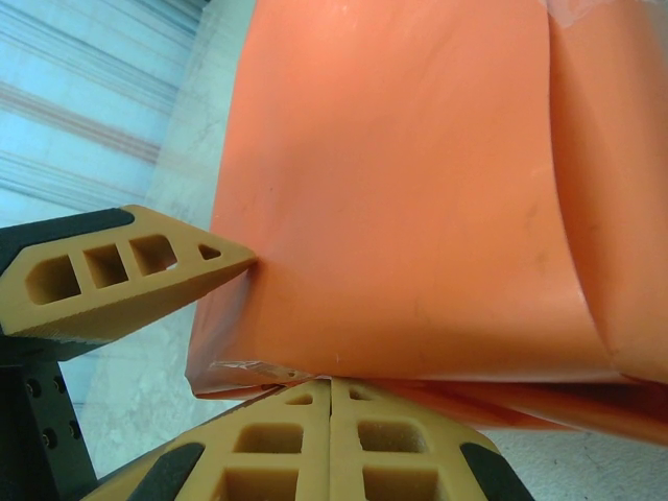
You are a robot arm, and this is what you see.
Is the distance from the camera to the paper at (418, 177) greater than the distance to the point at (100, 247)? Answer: No.
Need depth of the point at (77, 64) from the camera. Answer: Looks like 59.5 cm.
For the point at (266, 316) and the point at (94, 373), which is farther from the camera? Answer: The point at (94, 373) is the more distant one.
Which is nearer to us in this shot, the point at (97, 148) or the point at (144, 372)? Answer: Should be the point at (144, 372).
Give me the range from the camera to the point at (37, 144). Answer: 57.2 cm from the camera.
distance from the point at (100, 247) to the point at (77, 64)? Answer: The distance is about 63.9 cm.
